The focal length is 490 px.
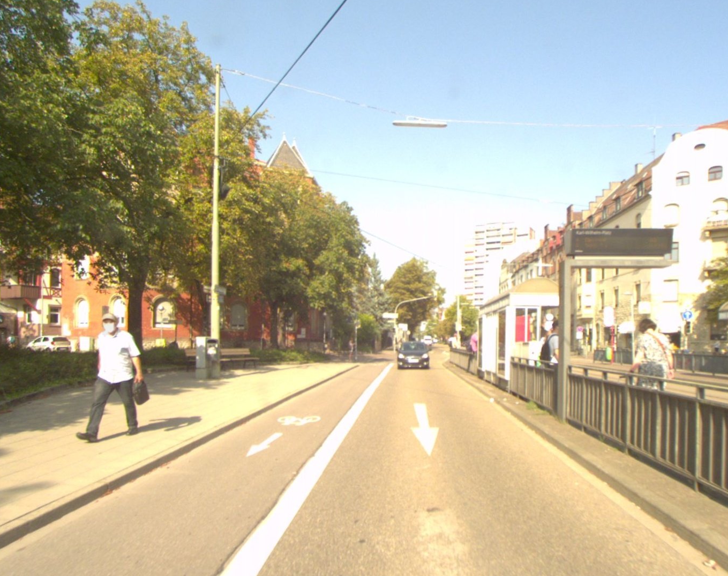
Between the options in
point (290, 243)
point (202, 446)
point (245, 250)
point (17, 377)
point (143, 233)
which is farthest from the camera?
point (290, 243)

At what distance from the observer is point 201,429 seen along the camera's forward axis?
822 cm

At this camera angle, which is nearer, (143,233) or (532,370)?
(532,370)

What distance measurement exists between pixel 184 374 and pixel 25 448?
11.7 metres

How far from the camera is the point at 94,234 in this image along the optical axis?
38.1ft

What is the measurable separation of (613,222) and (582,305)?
1056cm

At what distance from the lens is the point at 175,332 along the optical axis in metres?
40.4

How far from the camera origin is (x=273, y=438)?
26.0 ft

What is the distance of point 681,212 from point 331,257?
34.8 m

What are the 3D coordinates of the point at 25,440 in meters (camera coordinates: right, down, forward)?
(-4.74, 2.15, 6.83)

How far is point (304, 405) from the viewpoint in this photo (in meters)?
11.7

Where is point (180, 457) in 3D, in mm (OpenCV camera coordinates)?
(-2455, 2288, 6460)

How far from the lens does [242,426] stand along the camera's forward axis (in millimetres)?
8710

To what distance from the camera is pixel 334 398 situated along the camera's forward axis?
43.1 feet

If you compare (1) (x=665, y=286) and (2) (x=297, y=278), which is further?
(1) (x=665, y=286)

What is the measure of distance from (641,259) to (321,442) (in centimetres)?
589

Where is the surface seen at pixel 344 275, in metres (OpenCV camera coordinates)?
(-1.02, -0.59, 28.22)

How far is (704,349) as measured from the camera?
135ft

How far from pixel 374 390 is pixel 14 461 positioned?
1046cm

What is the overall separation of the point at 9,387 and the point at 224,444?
4889mm

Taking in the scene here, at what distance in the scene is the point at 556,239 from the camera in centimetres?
7568

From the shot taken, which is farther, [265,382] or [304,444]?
[265,382]

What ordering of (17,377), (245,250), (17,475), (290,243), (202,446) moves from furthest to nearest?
(290,243), (245,250), (17,377), (202,446), (17,475)
